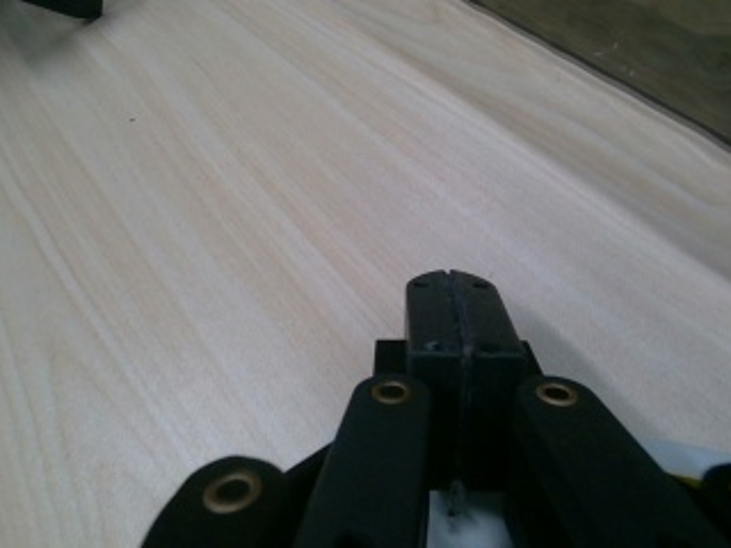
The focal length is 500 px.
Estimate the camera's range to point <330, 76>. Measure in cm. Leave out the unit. 17.8
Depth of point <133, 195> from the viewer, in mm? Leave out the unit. 175
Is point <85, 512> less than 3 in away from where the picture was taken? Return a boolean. False
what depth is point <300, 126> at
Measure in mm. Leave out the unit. 170
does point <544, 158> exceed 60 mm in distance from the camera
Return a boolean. True
